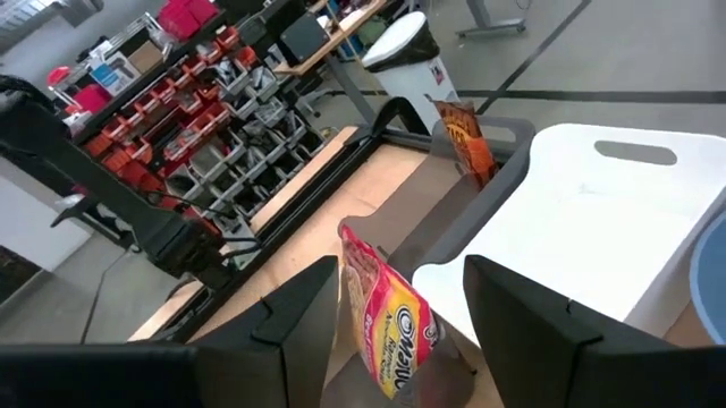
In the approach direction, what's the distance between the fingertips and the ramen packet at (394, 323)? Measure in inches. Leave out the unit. 4.7
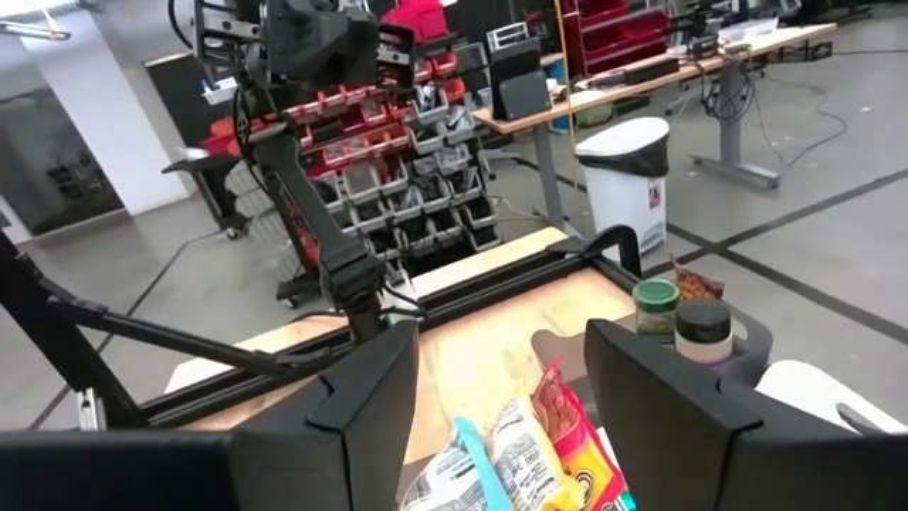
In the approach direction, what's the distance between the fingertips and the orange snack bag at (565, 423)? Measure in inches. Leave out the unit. 7.3
